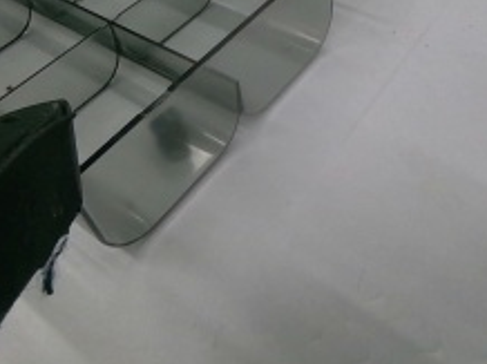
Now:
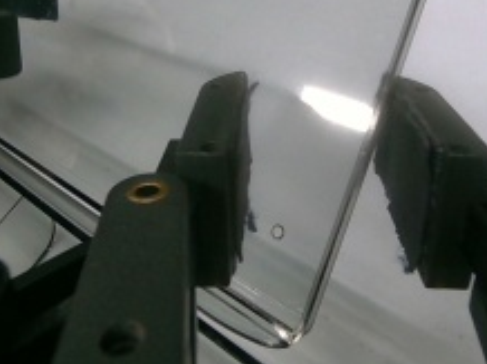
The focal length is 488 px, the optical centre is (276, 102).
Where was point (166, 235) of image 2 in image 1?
on the gripper
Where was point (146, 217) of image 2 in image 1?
on the gripper
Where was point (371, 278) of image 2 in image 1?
out of view
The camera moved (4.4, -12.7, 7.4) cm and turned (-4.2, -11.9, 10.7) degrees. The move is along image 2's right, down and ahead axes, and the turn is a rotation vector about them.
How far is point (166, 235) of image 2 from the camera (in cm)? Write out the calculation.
Same point in image 1: it moves with the camera, so can't triangulate
Depth ~ 6.3 cm
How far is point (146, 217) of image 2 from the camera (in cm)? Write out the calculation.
Same point in image 1: it moves with the camera, so can't triangulate
Depth ~ 6.6 cm
